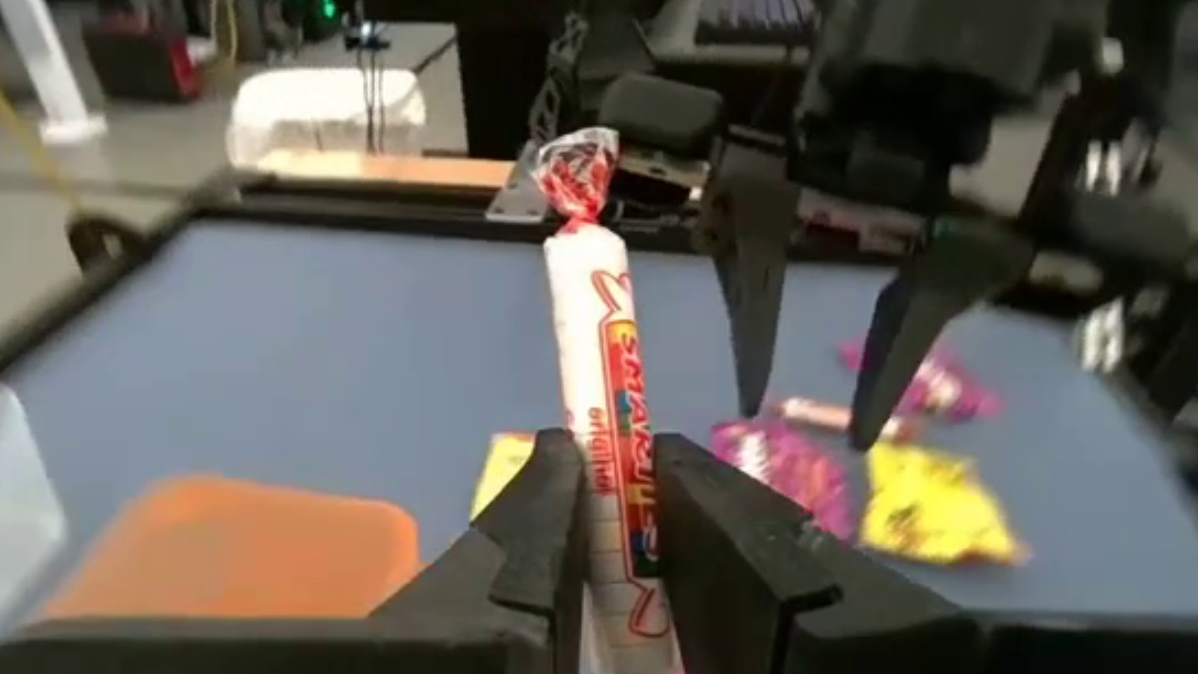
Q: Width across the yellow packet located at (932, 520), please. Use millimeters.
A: Approx. 66 mm
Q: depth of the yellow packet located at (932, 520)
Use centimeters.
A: Approx. 35.0 cm
